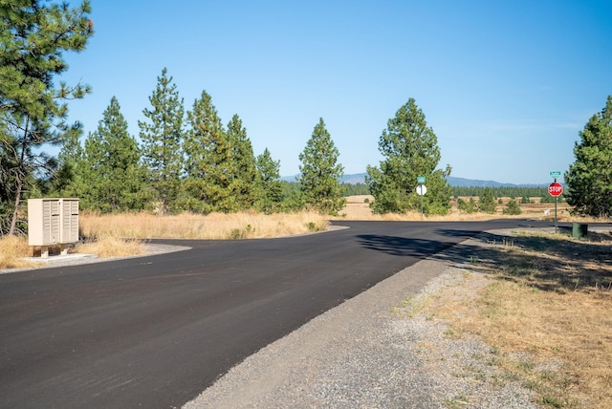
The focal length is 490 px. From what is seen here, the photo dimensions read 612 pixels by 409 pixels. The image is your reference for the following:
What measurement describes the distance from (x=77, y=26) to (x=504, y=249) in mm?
16249

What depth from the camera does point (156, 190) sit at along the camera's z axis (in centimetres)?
4422

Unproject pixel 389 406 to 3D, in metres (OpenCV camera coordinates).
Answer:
(0.70, 1.69, 4.06)

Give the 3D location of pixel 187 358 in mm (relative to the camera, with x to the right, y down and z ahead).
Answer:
(-1288, 1684, 5293)

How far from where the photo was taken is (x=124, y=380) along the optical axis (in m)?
4.61

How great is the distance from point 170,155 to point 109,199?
33.7ft

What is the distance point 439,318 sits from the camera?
736 cm

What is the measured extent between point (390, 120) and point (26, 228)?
34.1 metres

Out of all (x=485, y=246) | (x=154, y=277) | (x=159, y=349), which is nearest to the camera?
(x=159, y=349)

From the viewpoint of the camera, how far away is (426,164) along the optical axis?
4388 centimetres

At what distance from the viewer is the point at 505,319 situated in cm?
710

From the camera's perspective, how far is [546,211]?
44.6 metres

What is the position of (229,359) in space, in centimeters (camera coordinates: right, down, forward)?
(-84, 169, 529)

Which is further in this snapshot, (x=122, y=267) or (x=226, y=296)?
(x=122, y=267)

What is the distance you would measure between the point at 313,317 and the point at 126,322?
106 inches

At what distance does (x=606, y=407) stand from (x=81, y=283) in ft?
31.6

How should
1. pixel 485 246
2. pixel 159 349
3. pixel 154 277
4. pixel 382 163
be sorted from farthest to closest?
pixel 382 163, pixel 485 246, pixel 154 277, pixel 159 349

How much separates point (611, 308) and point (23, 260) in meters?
14.3

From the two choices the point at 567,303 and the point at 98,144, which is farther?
the point at 98,144

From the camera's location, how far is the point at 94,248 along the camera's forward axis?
1622 cm

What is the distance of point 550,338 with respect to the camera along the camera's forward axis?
6.18 meters

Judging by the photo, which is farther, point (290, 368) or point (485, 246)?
point (485, 246)

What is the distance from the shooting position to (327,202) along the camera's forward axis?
46.8 metres
